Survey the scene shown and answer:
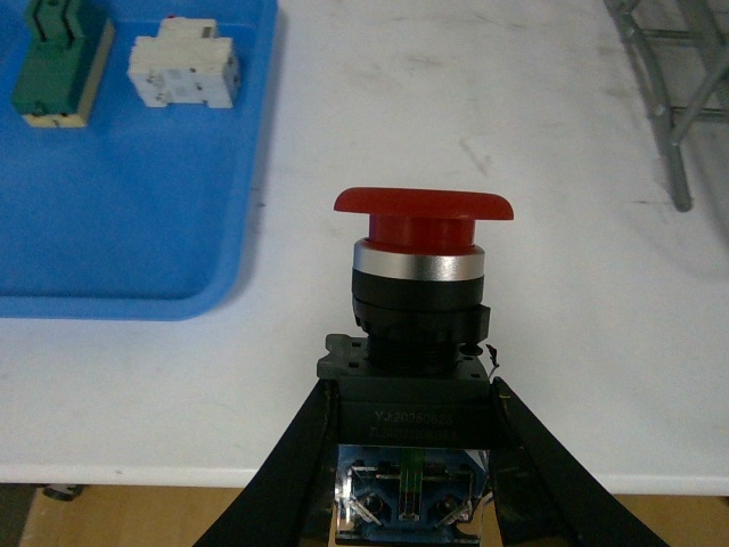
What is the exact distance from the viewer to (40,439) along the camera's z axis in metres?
0.268

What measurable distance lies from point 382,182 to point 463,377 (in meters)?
0.281

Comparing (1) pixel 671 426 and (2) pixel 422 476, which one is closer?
(2) pixel 422 476

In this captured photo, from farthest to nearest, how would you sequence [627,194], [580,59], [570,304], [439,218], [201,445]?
[580,59], [627,194], [570,304], [201,445], [439,218]

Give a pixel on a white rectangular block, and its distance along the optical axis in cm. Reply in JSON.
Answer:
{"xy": [182, 71], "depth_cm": 35.1}

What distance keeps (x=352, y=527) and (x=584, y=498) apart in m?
0.051

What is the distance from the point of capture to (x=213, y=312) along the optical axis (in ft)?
1.001

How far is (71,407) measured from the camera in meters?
0.276

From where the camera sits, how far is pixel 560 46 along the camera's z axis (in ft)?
1.416

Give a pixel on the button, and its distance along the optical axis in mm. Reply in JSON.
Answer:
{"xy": [418, 285], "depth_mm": 89}

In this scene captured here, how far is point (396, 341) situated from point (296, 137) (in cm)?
31.2

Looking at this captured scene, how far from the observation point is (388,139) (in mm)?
373

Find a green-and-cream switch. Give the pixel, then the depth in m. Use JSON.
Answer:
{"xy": [57, 63], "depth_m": 0.357}

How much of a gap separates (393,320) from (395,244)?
0.015m

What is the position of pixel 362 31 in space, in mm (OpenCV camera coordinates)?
(-1, -237, 430)

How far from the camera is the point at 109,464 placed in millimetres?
264

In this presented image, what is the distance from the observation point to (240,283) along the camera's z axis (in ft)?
1.032

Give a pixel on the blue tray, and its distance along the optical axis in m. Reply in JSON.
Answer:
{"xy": [137, 228], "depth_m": 0.329}

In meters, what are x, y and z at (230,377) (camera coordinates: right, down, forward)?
(-0.084, 0.061, 0.287)

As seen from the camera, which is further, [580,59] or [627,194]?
[580,59]

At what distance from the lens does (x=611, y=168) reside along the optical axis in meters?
0.371
